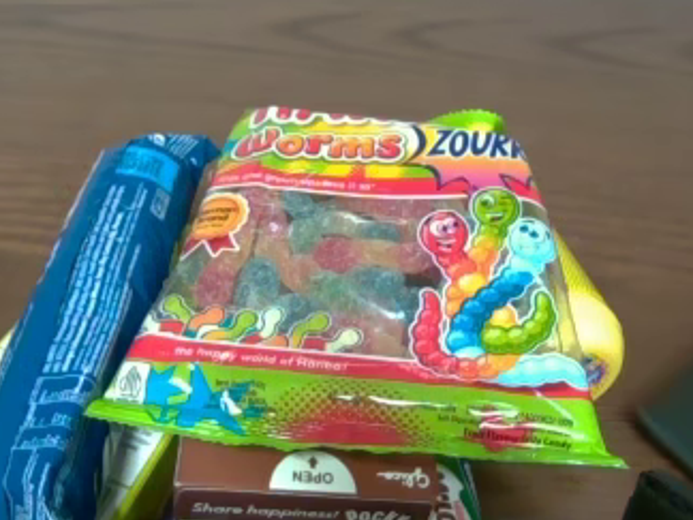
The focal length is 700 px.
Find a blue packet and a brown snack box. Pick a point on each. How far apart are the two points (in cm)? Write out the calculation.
Blue packet: at (33, 448), depth ≈ 18.2 cm
Brown snack box: at (242, 484), depth ≈ 19.1 cm
Gap across the image ≈ 5.6 cm
Depth gap = 19.1 − 18.2 = 0.9 cm
Straight-line distance = √(gap across the image² + depth gap²) = √(5.6² + 0.9²) = 5.7 cm
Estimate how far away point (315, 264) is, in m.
0.226
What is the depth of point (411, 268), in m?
0.222
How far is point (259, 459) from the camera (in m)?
0.195
